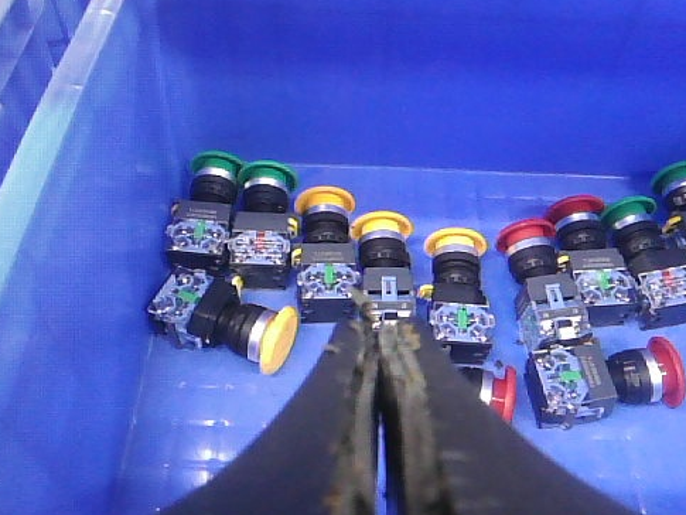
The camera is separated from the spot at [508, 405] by 36.1 cm.
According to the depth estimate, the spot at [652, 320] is 41.3 cm from the camera.
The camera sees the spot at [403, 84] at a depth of 42.6 cm.
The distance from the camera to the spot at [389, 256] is 40.6 cm.
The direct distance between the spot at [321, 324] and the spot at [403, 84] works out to 15.6 cm.
